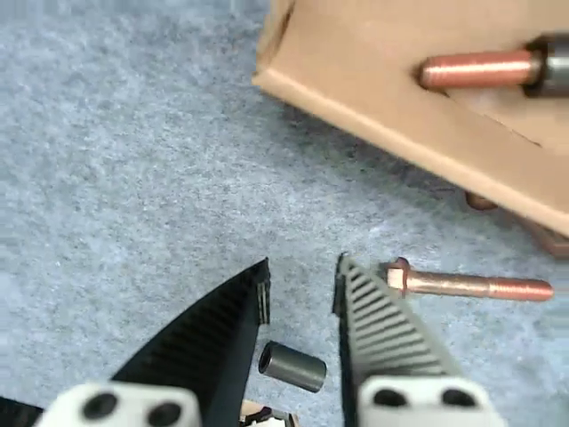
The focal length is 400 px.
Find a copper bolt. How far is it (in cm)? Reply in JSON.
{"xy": [404, 279], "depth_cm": 17.6}
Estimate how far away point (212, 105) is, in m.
0.140
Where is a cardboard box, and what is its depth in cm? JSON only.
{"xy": [336, 58], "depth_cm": 10.1}
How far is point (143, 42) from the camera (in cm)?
12.9
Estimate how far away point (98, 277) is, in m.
0.202
